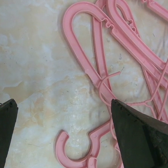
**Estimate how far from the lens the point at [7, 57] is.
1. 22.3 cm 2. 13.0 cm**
1.

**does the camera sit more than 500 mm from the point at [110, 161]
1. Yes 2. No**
2.

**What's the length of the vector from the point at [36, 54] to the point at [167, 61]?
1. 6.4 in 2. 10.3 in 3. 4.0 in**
2.

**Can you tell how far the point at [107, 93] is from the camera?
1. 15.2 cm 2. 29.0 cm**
2.

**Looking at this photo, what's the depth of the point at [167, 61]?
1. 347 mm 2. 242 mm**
1.

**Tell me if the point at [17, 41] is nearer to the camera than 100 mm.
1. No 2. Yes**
1.

